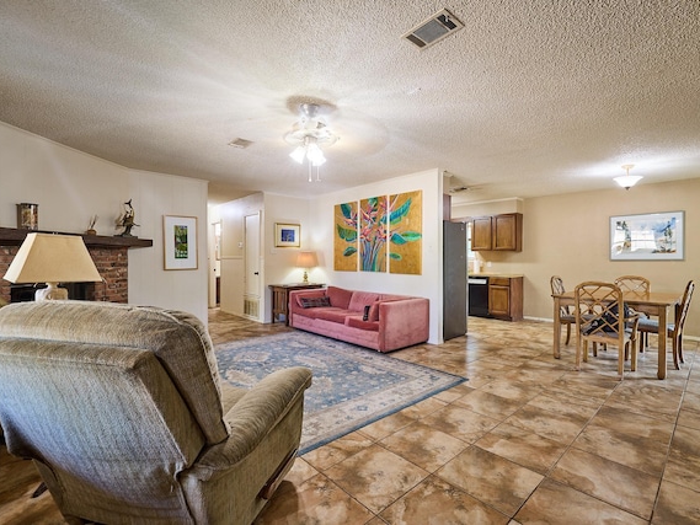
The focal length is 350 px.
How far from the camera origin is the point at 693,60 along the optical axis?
2003mm

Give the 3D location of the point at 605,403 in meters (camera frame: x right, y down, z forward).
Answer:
(2.07, 1.14, 2.73)

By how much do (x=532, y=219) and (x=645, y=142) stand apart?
3.34 metres

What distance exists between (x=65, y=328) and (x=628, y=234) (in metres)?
6.97

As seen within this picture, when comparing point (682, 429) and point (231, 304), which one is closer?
point (682, 429)

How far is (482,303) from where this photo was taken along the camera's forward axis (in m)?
6.82

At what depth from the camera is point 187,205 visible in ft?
17.6

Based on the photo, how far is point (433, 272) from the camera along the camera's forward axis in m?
4.75

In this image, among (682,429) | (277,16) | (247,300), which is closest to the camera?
(277,16)

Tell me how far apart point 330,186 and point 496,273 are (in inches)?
154

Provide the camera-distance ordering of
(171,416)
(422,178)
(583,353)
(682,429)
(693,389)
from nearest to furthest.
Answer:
1. (171,416)
2. (682,429)
3. (693,389)
4. (583,353)
5. (422,178)

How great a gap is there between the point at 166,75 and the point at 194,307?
383 cm

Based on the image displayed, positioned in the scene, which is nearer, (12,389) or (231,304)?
(12,389)

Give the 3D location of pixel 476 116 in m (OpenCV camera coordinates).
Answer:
(1.07, -1.23, 2.89)

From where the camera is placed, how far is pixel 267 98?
8.68 feet

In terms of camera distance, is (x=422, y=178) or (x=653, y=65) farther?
(x=422, y=178)

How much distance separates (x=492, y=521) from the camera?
5.05ft

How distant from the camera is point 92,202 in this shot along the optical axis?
4.30 m

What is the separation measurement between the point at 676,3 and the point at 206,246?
5485 millimetres

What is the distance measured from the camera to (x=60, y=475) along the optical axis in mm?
1402

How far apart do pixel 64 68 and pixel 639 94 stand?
386cm

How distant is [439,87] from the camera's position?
2.42m

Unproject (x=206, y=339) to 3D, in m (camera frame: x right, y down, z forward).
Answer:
(-0.47, 0.25, 1.17)
